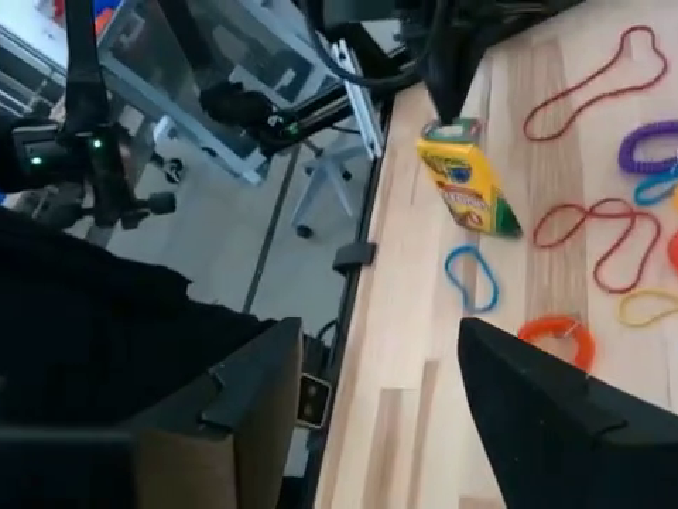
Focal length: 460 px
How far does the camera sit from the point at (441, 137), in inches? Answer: Somewhere near 14.5 inches.
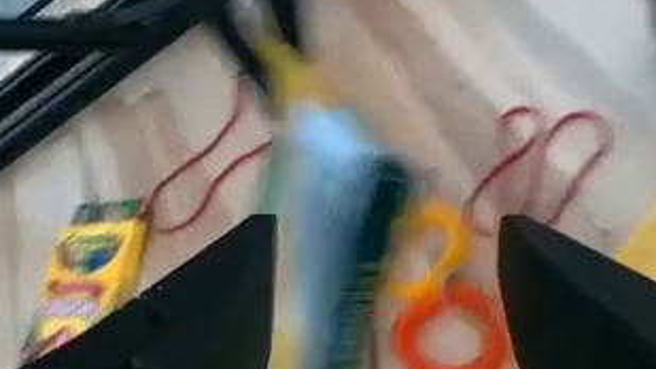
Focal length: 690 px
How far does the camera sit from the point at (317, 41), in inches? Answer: Somewhere near 18.2 inches.
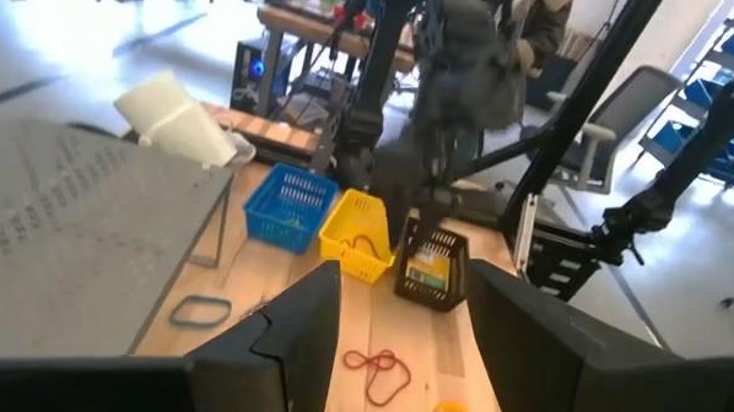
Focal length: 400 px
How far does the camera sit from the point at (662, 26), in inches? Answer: Somewhere near 136.9 inches.
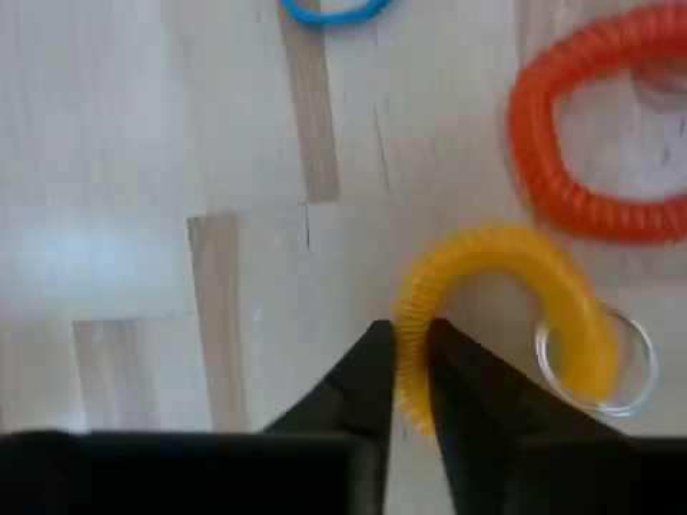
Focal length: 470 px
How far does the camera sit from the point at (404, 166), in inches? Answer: Somewhere near 3.8 inches.
